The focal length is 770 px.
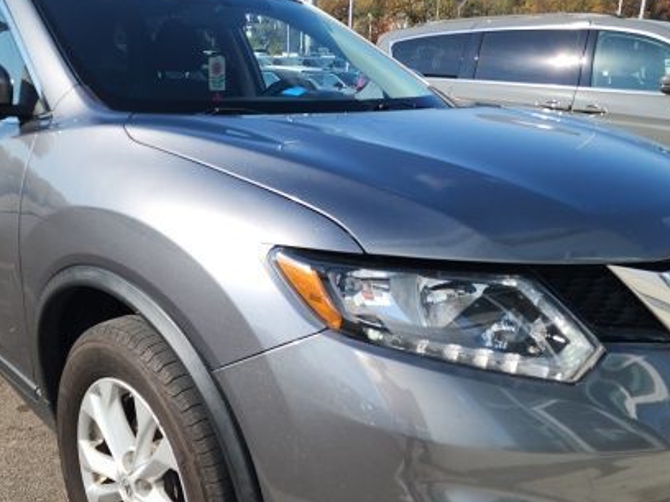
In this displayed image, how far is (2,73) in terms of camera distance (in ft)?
6.83

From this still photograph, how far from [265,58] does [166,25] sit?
0.44m

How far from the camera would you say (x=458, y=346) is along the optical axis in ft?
4.52

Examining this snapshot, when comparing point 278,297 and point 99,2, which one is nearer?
point 278,297

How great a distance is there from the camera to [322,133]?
76.4 inches

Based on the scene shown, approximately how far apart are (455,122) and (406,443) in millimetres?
1247

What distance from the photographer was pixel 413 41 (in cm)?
770

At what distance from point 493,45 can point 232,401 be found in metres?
6.28

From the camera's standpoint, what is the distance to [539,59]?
685cm

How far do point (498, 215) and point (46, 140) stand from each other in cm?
123

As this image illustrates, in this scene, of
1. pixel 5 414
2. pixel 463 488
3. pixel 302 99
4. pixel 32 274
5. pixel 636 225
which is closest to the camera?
pixel 463 488

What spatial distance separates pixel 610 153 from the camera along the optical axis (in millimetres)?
2065

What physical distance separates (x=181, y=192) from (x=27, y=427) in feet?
5.73

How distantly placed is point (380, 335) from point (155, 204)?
2.00 feet

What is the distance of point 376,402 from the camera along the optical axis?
4.37 feet

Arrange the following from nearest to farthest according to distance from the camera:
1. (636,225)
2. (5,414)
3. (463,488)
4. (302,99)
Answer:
(463,488)
(636,225)
(302,99)
(5,414)

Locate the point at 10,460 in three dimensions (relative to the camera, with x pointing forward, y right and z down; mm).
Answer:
(2699, -1152, 743)

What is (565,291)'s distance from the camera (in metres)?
1.46

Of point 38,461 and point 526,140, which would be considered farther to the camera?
point 38,461

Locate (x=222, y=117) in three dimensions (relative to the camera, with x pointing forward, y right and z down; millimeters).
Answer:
(2092, -309, -367)

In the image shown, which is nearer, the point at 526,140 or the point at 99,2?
the point at 526,140

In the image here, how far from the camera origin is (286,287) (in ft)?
4.71

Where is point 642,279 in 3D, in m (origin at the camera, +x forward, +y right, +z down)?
(1.53, 0.60, 0.06)
